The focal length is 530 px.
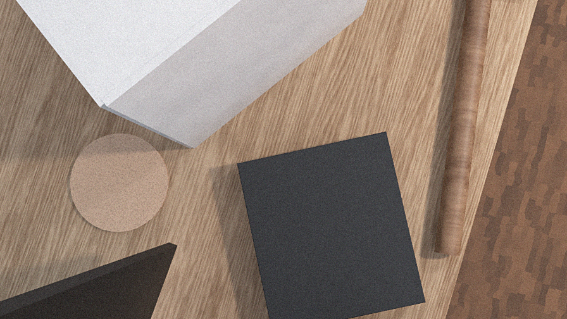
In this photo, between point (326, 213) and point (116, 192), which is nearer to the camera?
point (326, 213)

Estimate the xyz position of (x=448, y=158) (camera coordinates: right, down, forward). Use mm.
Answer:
(166, -1, 534)

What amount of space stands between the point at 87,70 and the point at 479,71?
1.267 ft

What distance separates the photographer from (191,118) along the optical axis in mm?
450

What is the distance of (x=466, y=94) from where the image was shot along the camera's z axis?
1.744 feet

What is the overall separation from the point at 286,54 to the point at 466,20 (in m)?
0.197

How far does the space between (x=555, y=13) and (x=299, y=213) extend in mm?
1307

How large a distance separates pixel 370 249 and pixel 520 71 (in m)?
1.171

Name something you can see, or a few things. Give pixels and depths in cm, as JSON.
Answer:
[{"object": "box", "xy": [331, 231], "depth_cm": 51.8}, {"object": "coaster", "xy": [119, 182], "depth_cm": 55.5}]

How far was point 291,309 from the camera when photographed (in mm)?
513

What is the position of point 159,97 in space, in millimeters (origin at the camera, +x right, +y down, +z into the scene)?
(-81, -41, 349)

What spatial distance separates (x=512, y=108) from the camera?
147.4 centimetres

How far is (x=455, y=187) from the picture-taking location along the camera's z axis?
52.5cm

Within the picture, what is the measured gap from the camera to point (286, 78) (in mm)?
563

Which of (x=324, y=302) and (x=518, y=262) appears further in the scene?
(x=518, y=262)

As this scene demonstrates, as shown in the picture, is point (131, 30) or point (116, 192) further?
point (116, 192)

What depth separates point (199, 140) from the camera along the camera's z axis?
1.773ft

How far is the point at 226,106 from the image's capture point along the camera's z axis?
1.628 feet
